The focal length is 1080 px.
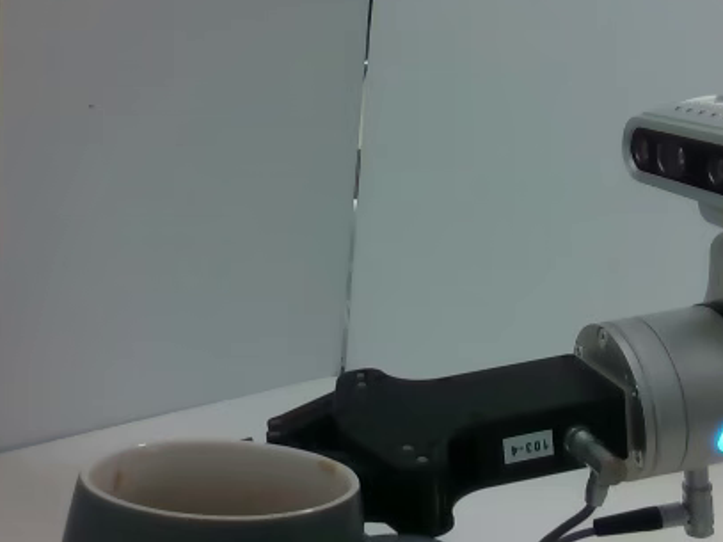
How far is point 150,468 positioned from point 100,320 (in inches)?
14.68

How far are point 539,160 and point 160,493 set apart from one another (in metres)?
0.607

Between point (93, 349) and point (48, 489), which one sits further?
point (93, 349)

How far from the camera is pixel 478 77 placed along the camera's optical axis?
90.9cm

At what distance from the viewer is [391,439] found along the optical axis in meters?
0.388

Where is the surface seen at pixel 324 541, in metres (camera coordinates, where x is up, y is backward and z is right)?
(-0.068, -0.274, -0.009)

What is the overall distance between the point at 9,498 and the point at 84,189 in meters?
0.200

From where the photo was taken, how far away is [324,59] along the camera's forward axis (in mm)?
889

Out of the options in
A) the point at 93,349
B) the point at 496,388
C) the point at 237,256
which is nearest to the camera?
the point at 496,388

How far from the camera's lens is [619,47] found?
852 millimetres

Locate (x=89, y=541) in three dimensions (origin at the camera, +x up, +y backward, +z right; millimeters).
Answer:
(-67, -270, -67)

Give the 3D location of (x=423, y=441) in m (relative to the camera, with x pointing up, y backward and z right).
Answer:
(-0.060, -0.385, 0.022)

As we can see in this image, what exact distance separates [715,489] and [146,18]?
1.526ft

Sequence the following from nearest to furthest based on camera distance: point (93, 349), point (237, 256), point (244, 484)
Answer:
1. point (244, 484)
2. point (93, 349)
3. point (237, 256)

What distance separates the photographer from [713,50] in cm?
81.9

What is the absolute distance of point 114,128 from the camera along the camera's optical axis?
2.245 ft

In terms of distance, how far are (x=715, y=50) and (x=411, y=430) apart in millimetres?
543

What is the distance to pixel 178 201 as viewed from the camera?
29.45 inches

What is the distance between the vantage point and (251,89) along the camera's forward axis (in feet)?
2.648

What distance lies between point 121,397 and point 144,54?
228 millimetres

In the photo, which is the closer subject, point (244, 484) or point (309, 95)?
point (244, 484)

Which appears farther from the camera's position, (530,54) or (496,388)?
(530,54)

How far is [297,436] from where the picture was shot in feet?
1.336
